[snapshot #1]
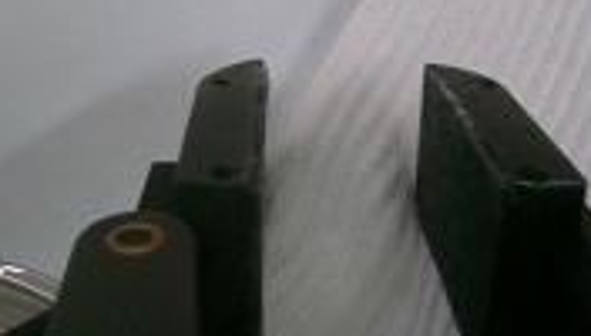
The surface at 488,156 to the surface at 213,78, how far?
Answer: around 36 mm
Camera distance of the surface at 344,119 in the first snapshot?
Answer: around 112 mm
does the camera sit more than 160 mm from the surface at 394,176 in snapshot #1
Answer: no
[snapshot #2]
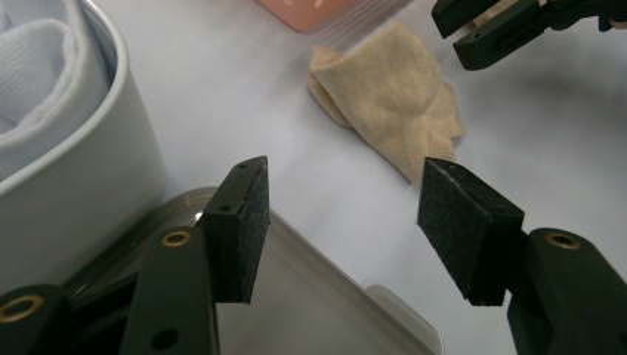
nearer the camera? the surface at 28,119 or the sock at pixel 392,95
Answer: the surface at 28,119
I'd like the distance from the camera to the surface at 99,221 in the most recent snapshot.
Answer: around 116 mm
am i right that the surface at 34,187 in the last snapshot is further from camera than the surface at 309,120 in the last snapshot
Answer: no
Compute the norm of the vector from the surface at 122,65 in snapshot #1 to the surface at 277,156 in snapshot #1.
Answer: around 28 mm
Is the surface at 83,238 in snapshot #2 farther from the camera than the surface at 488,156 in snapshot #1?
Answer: yes
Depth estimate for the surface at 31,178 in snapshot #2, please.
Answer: around 74 mm
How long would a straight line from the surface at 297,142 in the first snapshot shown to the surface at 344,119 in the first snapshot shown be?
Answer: around 8 mm
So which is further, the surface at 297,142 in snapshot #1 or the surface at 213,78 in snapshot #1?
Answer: the surface at 297,142 in snapshot #1
